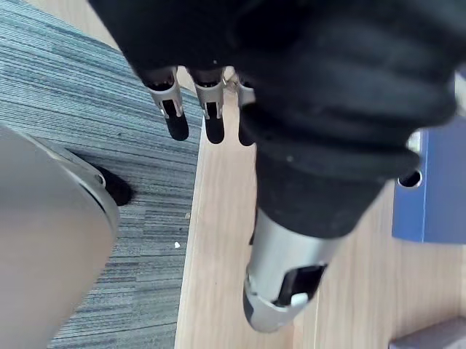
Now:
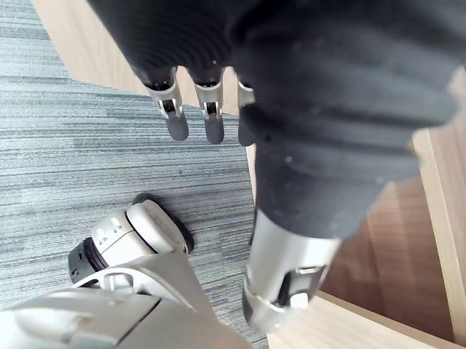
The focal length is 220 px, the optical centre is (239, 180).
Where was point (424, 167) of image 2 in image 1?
hidden
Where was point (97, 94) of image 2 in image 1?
[47, 25]
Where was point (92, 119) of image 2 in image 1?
[33, 49]
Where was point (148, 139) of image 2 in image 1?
[91, 89]
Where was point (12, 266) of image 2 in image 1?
out of view
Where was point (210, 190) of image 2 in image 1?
[149, 162]
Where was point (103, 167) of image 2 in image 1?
[29, 104]
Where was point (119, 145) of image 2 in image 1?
[55, 85]
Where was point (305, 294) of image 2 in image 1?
on the gripper
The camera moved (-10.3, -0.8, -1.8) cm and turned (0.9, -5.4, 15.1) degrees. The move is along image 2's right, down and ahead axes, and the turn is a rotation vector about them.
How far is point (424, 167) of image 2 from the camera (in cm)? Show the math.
In image 1: hidden, so can't triangulate
Depth ~ 25.7 cm
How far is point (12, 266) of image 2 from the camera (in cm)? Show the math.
In image 1: out of view, so can't triangulate
Depth ~ 43.9 cm
